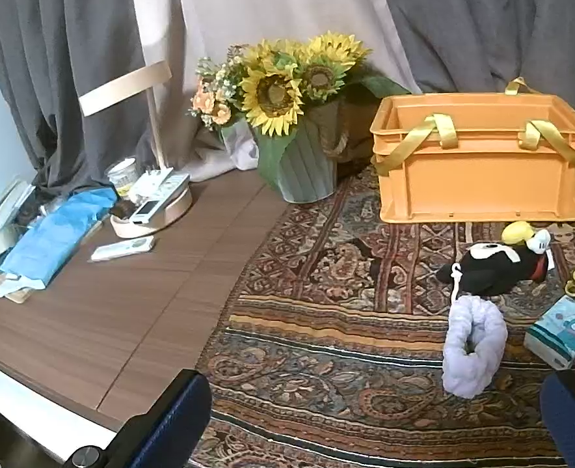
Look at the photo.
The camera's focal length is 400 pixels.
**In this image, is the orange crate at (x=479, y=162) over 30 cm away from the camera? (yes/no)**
Yes

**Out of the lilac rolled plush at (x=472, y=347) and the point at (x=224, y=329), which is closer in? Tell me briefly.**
The lilac rolled plush at (x=472, y=347) is in front.

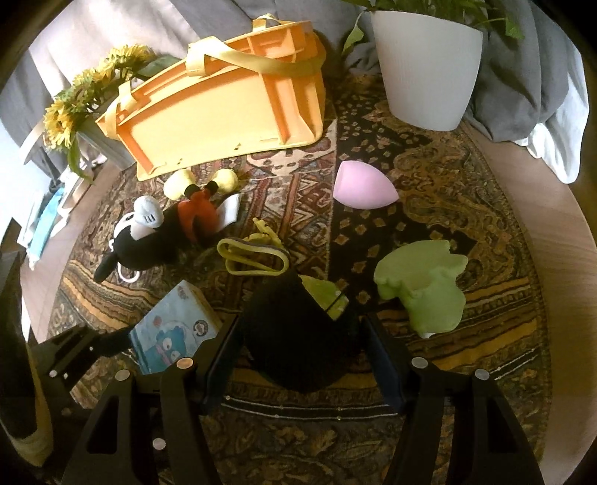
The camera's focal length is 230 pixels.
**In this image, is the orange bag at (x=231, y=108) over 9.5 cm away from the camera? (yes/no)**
Yes

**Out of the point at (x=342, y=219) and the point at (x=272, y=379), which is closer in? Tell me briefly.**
The point at (x=272, y=379) is in front.

